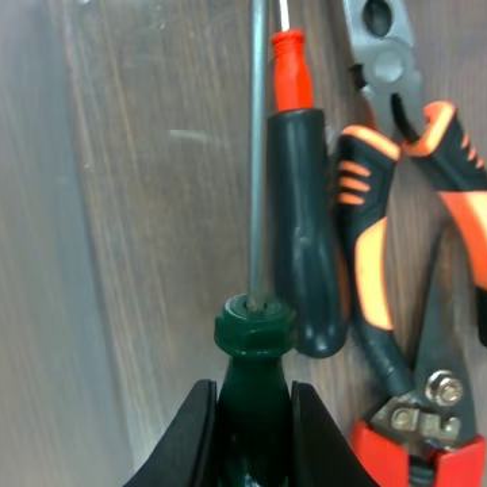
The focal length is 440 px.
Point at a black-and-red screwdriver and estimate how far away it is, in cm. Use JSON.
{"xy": [309, 264], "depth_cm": 12.6}
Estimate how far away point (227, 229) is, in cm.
14.9
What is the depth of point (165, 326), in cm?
15.2
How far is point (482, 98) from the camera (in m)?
0.154
